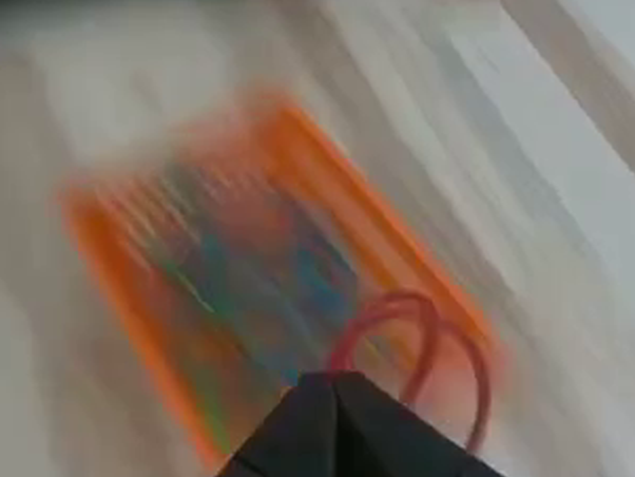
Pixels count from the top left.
Compare the depth of the surface at <117, 380> and the surface at <456, 142>. Which is farther? the surface at <456, 142>
So which is further, the surface at <171, 288> or the surface at <106, 125>? the surface at <106, 125>
How much distance separates the camera from the bin at <264, 277>? Roughly is fine. Write numbers in words. thirty-one centimetres
distance from camera to the surface at <528, 140>? Roughly is fine. Write numbers in words. thirty-seven centimetres
Estimate how far from the lens the surface at <534, 410> is. Roughly is fine. Write numbers in words. twenty-nine centimetres
What's the distance from my viewpoint to the surface at <420, 131>? Roughly is fine. Write numbers in words. thirty-seven centimetres
distance from the bin at <264, 277> to the surface at <534, 410>? Roughly is fine. Write numbers in words. thirteen centimetres
